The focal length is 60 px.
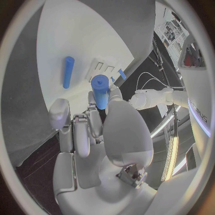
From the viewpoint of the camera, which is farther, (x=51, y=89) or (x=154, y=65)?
(x=154, y=65)

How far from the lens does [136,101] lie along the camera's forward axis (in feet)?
1.097

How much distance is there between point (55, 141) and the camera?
1.900 feet

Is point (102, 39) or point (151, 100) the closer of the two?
point (102, 39)

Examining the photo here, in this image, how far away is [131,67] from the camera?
0.378m

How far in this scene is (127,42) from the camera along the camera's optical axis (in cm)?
12.7

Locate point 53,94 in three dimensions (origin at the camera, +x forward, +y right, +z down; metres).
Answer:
(0.105, -0.114, -0.024)

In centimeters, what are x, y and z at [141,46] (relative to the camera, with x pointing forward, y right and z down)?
(18.5, 15.9, -21.9)

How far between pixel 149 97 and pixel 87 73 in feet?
1.286

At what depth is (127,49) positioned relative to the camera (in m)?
0.153

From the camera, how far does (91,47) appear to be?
8.8 cm

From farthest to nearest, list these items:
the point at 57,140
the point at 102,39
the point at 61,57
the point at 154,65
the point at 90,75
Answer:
the point at 57,140 → the point at 154,65 → the point at 90,75 → the point at 102,39 → the point at 61,57

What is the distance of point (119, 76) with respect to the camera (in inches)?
13.82

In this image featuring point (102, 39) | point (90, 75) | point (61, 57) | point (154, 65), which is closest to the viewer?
point (61, 57)

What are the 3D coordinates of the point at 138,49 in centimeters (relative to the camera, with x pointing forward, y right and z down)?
(19.8, 15.0, -21.0)

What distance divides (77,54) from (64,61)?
2.4cm

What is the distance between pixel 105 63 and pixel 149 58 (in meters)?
0.659

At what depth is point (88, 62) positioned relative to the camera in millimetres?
112

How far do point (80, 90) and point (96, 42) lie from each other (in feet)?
0.400

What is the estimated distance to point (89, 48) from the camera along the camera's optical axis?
86 millimetres

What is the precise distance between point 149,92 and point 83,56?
0.429m

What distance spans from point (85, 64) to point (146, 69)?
0.692m

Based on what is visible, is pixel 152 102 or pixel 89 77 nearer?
pixel 89 77
